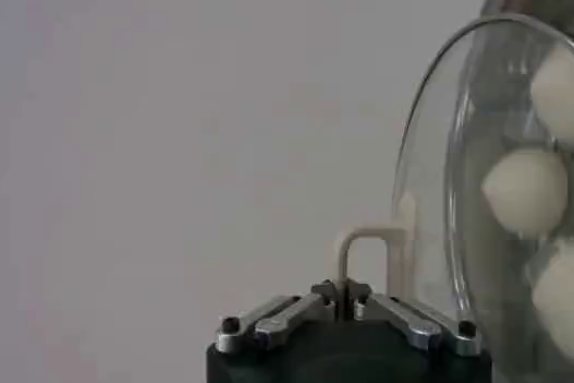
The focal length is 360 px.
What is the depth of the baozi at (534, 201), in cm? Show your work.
Physical size ≈ 7.3 cm
Edges: (510, 153), (550, 232)
Size in the image = √((550 - 510)² + (232 - 153)²) = 89 px
Depth = focal length × physical size / size in the image = 360 × 7.3 / 89 = 29.5 cm
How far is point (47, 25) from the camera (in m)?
0.53
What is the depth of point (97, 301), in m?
0.57
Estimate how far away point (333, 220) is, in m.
0.55
